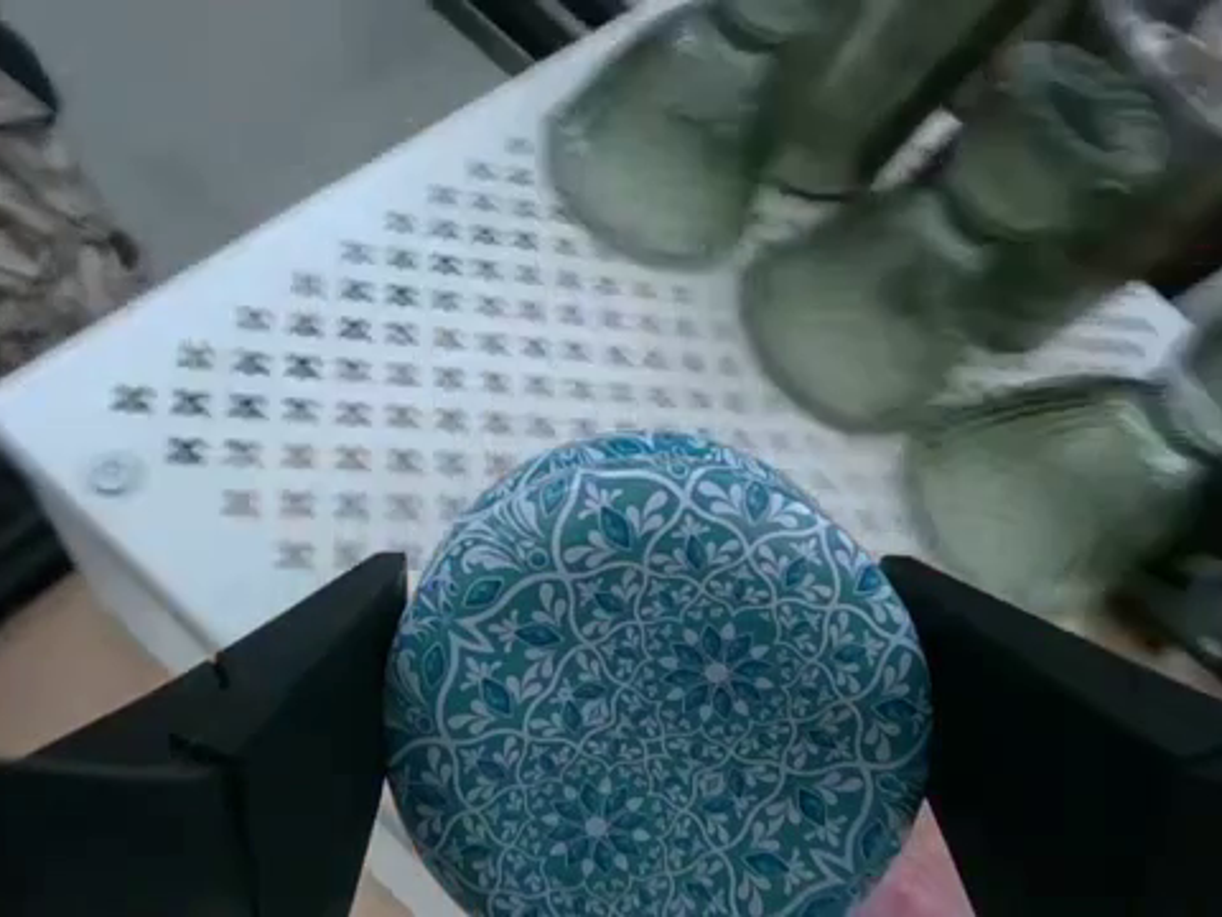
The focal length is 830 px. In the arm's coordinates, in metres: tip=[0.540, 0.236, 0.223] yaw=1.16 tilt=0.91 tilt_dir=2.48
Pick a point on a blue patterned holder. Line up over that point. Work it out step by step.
Blue patterned holder: at (658, 714)
Spot straight below the gripper: (651, 596)
Offset right in the picture ≈ -0.007 m
Offset up in the picture ≈ -0.018 m
Picture right, in the arm's axes = (cos(yaw), sin(yaw)) = (cos(1.16), sin(1.16)) = (0.399, 0.917)
Picture up, in the arm's axes = (-sin(yaw), cos(yaw)) = (-0.917, 0.399)
Move = offset right × picture right + offset up × picture up = -0.007 × (0.399, 0.917) + (-0.018) × (-0.917, 0.399) = (0.014, -0.014) m
Goal = tip + move = (0.540, 0.236) + (0.014, -0.014) = (0.554, 0.222) m
Distance to move = √(0.014² + (-0.014)²) = 0.01980 m
Lined up to begin with (within 0.02 m)? 0.01980 < 0.02, so yes
